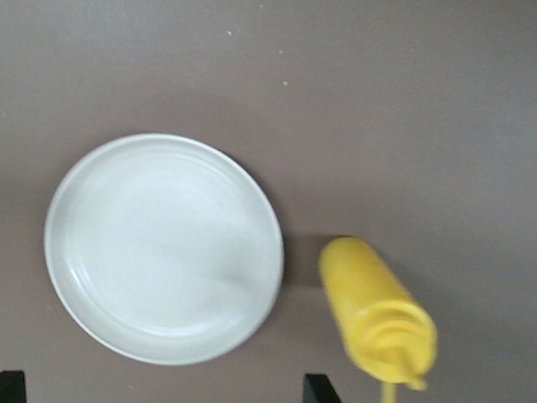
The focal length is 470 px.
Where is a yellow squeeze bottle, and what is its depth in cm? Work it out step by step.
Pixel: (388, 332)
Endpoints: (344, 344), (421, 309)
Size in the image = sqrt((421 - 344)**2 + (344 - 309)**2) = 85 px
Real size ~ 4.6 cm
Distance from the camera = focal length * real size / size in the image = 470 * 4.6 / 85 = 25.4 cm
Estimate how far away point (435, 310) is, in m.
0.40
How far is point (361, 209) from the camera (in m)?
0.39
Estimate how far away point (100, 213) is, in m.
0.40
